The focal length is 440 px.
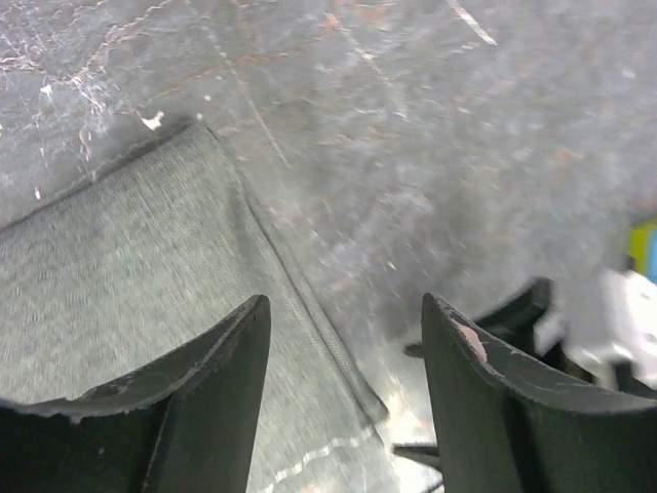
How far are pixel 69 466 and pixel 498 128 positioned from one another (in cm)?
36.6

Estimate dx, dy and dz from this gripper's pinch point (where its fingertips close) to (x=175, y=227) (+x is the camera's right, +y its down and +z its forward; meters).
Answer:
(-0.089, -0.029, 0.096)

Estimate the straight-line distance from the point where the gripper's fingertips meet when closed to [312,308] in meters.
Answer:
0.153

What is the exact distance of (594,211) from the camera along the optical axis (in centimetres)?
44.5

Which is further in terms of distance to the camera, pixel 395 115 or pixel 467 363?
pixel 395 115

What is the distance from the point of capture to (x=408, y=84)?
0.302 m

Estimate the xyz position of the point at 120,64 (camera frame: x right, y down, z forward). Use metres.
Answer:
(-0.100, -0.088, 0.219)

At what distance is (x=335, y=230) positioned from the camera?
0.296 metres

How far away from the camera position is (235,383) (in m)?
0.103

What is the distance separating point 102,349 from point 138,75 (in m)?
0.143

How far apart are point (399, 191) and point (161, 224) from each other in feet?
0.530

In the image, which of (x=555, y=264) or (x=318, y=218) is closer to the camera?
(x=318, y=218)

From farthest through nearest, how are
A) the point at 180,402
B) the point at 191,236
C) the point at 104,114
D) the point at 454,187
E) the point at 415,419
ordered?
the point at 415,419, the point at 454,187, the point at 191,236, the point at 104,114, the point at 180,402

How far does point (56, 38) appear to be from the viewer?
20.5 cm

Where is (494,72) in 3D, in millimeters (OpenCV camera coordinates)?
(130, -136, 339)

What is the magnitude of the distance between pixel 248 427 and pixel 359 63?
0.236 m

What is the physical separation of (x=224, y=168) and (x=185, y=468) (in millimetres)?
200

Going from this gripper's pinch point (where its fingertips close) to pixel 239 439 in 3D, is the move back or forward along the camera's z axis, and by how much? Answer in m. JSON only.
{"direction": "back", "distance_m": 0.043}

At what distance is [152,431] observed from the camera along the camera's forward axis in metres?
0.061

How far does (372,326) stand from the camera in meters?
0.328

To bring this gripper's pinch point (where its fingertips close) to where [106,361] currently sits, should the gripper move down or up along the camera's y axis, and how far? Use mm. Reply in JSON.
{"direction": "down", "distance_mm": 42}

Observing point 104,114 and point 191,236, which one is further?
point 191,236

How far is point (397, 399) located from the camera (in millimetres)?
357

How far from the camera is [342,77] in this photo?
0.277 metres

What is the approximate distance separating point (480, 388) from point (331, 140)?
0.736 ft

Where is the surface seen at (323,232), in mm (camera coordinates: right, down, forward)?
(-3, -9, 293)

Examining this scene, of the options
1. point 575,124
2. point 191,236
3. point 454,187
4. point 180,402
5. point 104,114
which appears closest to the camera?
point 180,402
